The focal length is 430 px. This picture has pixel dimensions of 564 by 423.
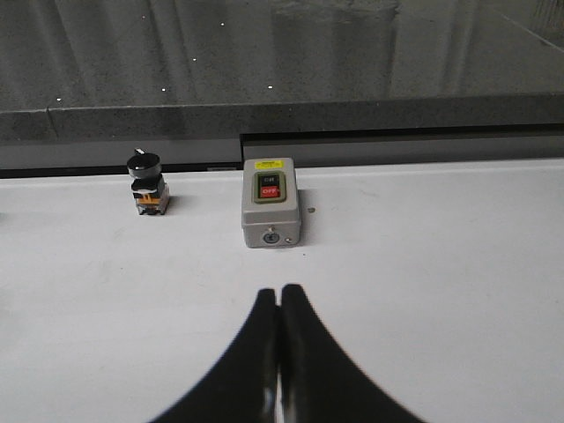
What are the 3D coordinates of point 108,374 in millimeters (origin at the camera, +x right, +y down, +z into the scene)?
(-132, 134, 339)

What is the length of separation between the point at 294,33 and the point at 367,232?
0.419 meters

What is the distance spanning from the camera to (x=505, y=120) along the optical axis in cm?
51.8

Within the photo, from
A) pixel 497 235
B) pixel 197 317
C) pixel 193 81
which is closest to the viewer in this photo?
pixel 197 317

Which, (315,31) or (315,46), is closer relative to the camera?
(315,46)

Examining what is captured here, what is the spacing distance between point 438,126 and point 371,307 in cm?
27.0

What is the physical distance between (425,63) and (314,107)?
19.4 cm

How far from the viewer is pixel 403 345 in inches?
13.74

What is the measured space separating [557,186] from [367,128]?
232 millimetres

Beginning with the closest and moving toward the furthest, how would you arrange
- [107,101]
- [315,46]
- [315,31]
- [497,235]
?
[497,235] < [107,101] < [315,46] < [315,31]

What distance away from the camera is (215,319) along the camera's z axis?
1.238 ft

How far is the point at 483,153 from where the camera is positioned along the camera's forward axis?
56.6cm

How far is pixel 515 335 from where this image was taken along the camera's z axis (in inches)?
13.90

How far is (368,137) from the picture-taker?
56.5cm

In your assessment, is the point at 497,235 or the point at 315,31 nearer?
the point at 497,235

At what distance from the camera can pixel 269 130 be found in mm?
526

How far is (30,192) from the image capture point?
542mm

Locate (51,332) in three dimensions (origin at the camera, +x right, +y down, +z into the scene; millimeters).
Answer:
(-193, 112, 372)

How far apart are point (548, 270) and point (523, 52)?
1.169ft

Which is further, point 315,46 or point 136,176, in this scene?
point 315,46

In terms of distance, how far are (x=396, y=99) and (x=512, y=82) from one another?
0.151m

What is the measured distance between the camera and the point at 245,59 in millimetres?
635

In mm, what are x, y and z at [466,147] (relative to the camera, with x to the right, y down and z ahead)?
(241, -69, 561)
